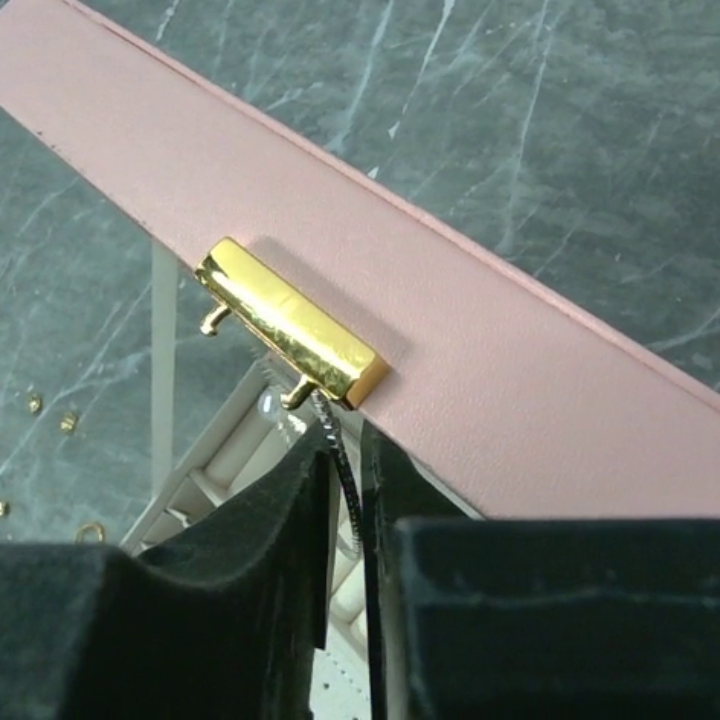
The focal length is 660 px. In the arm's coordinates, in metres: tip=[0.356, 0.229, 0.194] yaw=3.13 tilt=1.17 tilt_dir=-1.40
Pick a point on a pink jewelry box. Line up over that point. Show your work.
Pink jewelry box: pixel (557, 423)
Where the gripper would land: (525, 482)
Offset right in the picture ≈ 0.051 m
Offset up in the picture ≈ -0.005 m (as if seen from straight overhead; perspective puts the point's pixel above the landing spot)
Picture right, in the arm's axes = (cos(yaw), sin(yaw)) = (cos(3.13), sin(3.13)) = (-1.000, 0.012)
Picture up, in the arm's axes = (-sin(yaw), cos(yaw)) = (-0.012, -1.000)
Move = offset right · picture right + offset up · picture up = 0.051 · (-1.000, 0.012) + (-0.005) · (-0.012, -1.000) = (-0.051, 0.006) m
Target = tip + move = (0.356, 0.229) + (-0.051, 0.006) = (0.305, 0.235) m
Length of the move = √((-0.051)² + 0.006²) = 0.051 m
Lined up before moving (within 0.02 m)? 0.051 ≥ 0.02, so no
